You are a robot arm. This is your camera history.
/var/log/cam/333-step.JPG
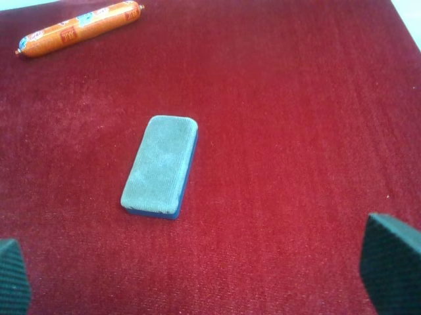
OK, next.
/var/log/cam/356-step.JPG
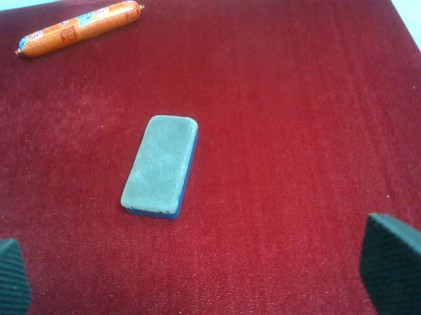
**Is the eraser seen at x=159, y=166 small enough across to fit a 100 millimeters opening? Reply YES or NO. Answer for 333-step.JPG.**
YES

